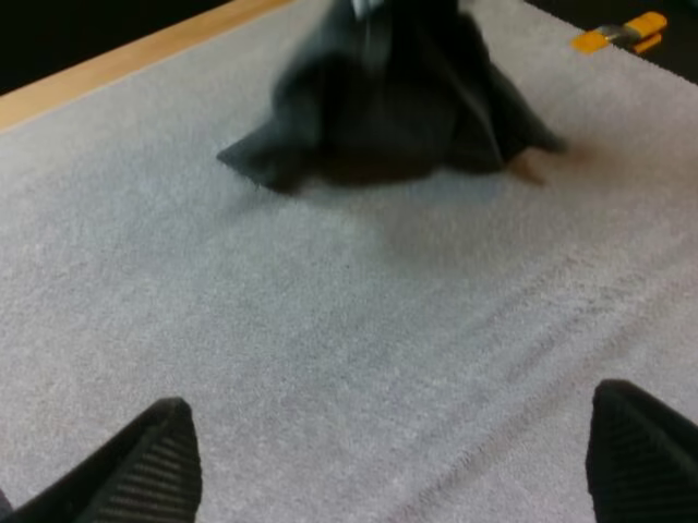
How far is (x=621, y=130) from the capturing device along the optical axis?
0.597 meters

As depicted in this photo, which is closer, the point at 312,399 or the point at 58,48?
the point at 312,399

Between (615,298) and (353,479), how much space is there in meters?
0.230

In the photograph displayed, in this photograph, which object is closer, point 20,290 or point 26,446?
point 26,446

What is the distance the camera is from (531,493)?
15.27 inches

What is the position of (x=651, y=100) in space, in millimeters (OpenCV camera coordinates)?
(269, -161, 625)

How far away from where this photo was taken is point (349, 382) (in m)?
0.432

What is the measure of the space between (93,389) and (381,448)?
188mm

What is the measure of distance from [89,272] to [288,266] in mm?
144

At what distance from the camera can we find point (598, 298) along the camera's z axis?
0.478 metres

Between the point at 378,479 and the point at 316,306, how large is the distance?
5.21 inches

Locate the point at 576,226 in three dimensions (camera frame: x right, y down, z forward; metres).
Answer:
(0.167, -0.037, 0.522)

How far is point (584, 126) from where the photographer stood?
600 millimetres

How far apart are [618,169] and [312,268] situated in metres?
0.277

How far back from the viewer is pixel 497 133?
58.9cm

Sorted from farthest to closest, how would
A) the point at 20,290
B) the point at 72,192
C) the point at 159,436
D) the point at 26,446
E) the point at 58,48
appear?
the point at 58,48 → the point at 72,192 → the point at 20,290 → the point at 26,446 → the point at 159,436

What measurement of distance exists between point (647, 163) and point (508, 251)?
0.540ft

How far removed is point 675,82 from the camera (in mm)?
644

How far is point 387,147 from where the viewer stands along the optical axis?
1.819 ft

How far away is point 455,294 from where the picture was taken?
0.478 m

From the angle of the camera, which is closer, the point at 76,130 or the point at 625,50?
the point at 76,130

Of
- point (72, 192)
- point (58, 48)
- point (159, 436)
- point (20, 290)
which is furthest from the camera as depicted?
point (58, 48)

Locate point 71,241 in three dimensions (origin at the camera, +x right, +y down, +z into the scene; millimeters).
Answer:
(-220, -24, 506)
